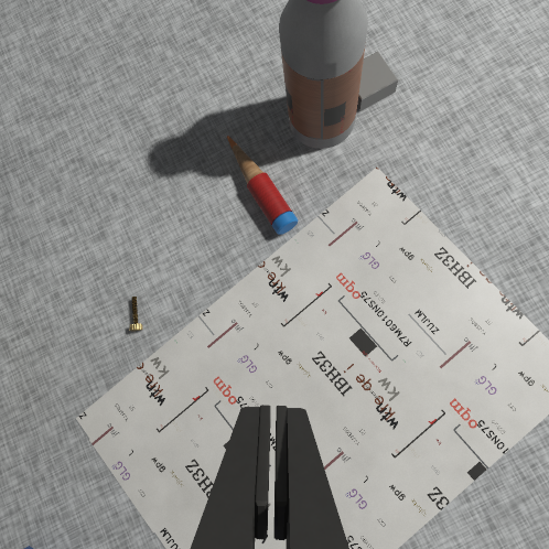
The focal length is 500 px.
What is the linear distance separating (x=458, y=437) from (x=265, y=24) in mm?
358

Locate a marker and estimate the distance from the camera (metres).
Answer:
(265, 192), 0.376 metres

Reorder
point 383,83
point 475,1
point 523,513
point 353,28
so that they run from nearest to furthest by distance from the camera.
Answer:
point 353,28
point 523,513
point 383,83
point 475,1

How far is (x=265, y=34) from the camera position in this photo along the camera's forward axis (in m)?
0.427

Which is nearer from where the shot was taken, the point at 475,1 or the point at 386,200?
the point at 386,200

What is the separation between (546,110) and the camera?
390mm

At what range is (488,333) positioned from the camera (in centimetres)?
35.8

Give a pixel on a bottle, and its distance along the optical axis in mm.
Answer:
[322, 57], 293 mm

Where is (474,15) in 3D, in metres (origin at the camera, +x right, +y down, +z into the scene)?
(0.161, -0.208, 0.413)

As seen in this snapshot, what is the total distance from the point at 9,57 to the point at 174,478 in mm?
384

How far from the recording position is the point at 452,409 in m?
0.349

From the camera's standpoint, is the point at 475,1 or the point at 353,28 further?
the point at 475,1

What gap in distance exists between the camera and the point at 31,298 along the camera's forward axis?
39.4cm

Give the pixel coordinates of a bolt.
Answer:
(135, 316)

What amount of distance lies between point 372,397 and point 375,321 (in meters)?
0.054

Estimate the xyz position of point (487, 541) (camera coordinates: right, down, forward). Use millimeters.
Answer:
(139, 175, 329)

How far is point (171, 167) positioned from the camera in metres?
0.408

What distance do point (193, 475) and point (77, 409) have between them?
10.0 cm

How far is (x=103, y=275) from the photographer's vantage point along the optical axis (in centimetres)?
39.3

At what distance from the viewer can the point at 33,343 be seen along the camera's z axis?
1.264ft
